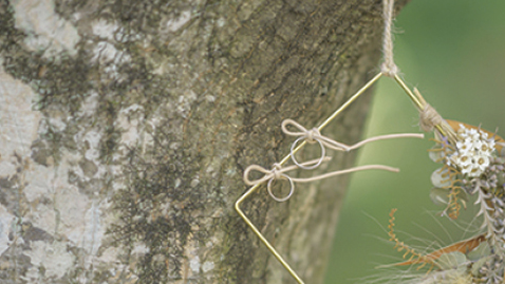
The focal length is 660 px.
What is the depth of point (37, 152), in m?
0.374
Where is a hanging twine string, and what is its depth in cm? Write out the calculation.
Position in the image: (282, 175)
Edge pixels: (244, 181), (398, 169)
Size in the image = √((398 − 244)² + (181 − 169)²) = 154 px
True size ≈ 9.4 cm
Depth = focal length × true size ÷ size in the image = 660 × 9.4 ÷ 154 = 40.3 cm
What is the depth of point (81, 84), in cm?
37.3
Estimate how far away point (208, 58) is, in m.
0.383
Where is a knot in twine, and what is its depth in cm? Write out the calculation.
Position in the image: (310, 139)
Edge pixels: (281, 129), (349, 150)
Size in the image = √((349 − 281)² + (150 − 129)²) = 71 px
True size ≈ 4.4 cm
Depth = focal length × true size ÷ size in the image = 660 × 4.4 ÷ 71 = 40.9 cm
